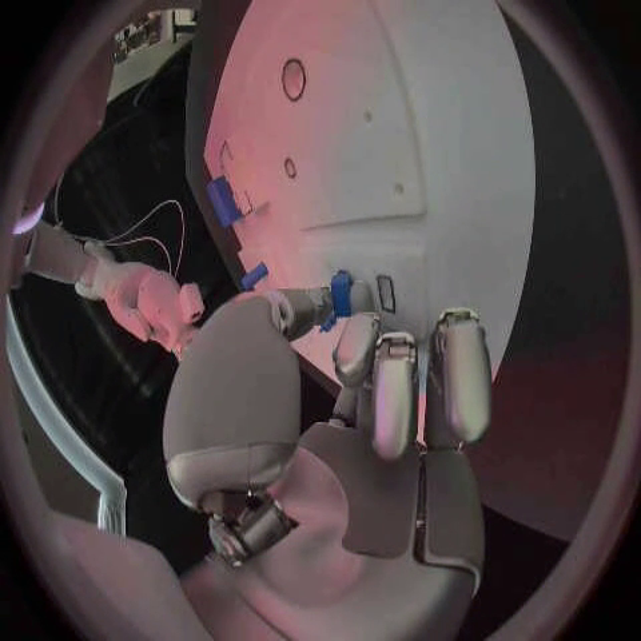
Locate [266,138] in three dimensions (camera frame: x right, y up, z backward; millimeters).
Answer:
(-44, 112, -107)

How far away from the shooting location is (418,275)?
90 millimetres

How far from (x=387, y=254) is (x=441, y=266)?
0.03 m

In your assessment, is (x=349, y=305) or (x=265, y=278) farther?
(x=265, y=278)

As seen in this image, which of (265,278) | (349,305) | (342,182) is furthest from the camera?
(265,278)

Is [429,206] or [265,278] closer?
[429,206]

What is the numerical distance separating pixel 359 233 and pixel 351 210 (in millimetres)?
16

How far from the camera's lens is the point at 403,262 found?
9.2 cm

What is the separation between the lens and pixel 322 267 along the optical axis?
0.15 m

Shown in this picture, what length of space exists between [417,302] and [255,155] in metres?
0.16

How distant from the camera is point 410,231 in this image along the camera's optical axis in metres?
0.09

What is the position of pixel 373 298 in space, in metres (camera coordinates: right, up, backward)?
(0.035, 0.013, -0.125)

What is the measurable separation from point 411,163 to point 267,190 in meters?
0.13

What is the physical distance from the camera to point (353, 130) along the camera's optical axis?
6.9 centimetres

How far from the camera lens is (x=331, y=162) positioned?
0.09m

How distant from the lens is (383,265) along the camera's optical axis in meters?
0.10

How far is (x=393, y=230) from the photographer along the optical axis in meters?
0.09

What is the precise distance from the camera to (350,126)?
0.07 m

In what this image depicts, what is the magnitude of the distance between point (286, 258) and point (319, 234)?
0.225 ft

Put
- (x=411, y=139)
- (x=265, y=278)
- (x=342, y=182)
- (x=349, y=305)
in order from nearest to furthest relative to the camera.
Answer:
1. (x=411, y=139)
2. (x=342, y=182)
3. (x=349, y=305)
4. (x=265, y=278)

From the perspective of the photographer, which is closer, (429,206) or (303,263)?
(429,206)

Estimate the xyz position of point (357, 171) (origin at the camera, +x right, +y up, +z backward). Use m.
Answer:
(0.017, 0.062, -0.081)

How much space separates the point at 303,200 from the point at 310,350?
232mm
